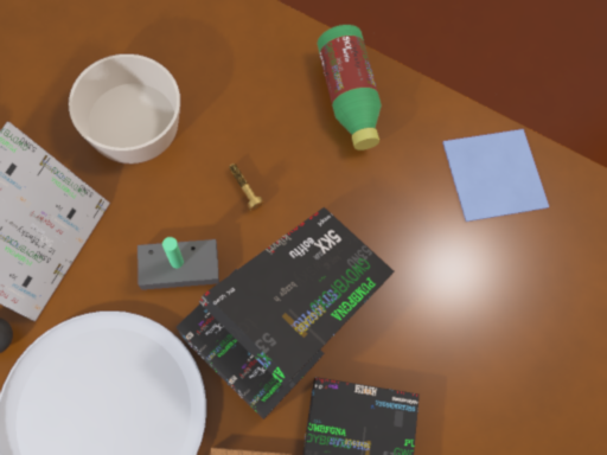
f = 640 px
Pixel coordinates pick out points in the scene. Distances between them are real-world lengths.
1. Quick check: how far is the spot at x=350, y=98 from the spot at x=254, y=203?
163 mm
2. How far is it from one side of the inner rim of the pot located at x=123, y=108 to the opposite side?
115 mm
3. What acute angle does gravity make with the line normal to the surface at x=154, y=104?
0 degrees
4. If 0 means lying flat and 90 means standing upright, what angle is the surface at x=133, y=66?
82 degrees
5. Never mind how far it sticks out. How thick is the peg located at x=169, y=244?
14 mm
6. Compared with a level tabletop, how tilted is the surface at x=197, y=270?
0 degrees
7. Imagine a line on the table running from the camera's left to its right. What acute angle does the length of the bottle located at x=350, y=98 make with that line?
78 degrees
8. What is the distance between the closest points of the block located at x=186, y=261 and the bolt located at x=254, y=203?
54 mm
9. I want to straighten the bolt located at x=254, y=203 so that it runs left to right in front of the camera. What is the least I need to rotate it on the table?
59 degrees
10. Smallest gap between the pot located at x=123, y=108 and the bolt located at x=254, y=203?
75 mm
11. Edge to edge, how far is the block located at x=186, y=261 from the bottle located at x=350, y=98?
194 mm
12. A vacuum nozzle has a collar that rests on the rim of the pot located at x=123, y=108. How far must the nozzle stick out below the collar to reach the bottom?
47 mm
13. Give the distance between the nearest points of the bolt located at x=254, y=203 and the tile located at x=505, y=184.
231 mm
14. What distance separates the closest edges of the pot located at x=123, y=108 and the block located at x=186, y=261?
103 mm
